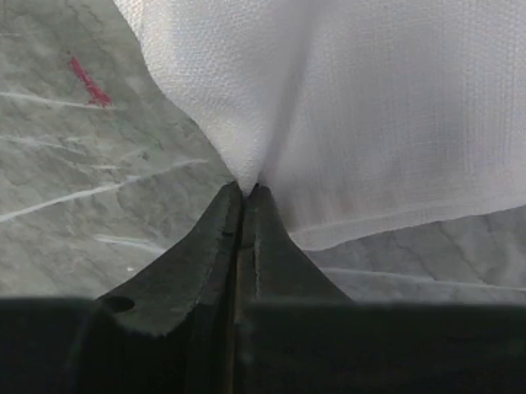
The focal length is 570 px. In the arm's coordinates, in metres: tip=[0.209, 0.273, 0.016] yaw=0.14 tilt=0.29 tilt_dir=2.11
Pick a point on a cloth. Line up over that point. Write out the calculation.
Cloth: pixel (426, 2)
Spot straight below the gripper: (247, 187)
Offset right in the image: about 0.039 m
Offset up in the image: about 0.054 m
Image right, in the arm's axes = (cos(yaw), sin(yaw)) = (cos(0.14), sin(0.14)) = (0.990, 0.140)
Image up, in the arm's axes = (-sin(yaw), cos(yaw)) = (-0.140, 0.990)
Move = offset right * image right + offset up * image up = 0.039 * (0.990, 0.140) + 0.054 * (-0.140, 0.990) = (0.031, 0.059) m
Goal = tip + move = (0.209, 0.273) + (0.031, 0.059) = (0.240, 0.332) m
Length of the move = sqrt(0.031^2 + 0.059^2) = 0.067 m
Lined up already (within 0.02 m)? 0.067 >= 0.02, so no
